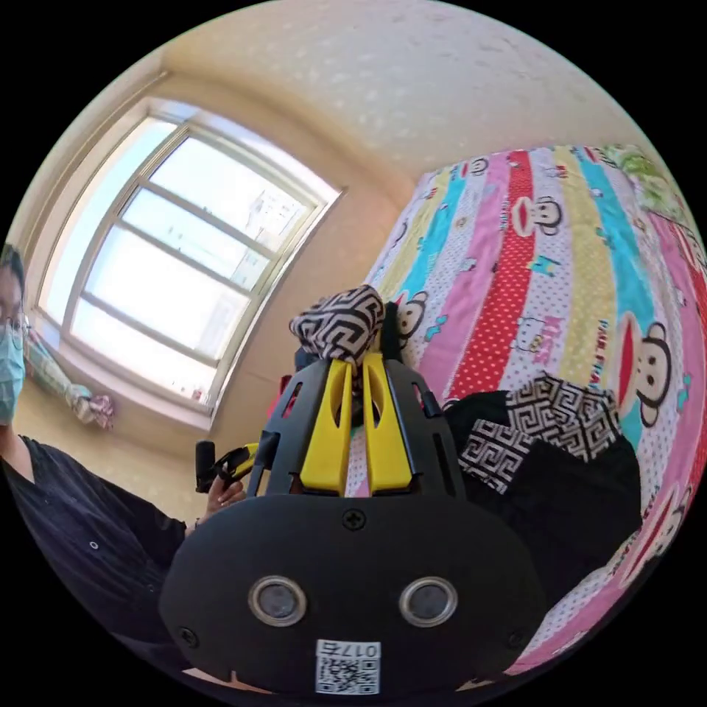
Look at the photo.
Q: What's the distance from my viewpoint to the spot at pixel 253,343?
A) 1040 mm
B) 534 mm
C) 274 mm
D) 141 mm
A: A
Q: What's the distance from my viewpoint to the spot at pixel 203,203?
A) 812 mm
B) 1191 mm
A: A
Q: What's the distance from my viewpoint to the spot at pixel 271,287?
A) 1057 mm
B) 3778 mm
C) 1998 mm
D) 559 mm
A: A
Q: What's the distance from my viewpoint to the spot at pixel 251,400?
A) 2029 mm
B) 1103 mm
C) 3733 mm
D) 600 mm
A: B
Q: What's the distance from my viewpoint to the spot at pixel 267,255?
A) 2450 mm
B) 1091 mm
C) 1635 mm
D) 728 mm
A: B
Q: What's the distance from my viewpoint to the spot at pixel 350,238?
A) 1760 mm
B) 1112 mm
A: B
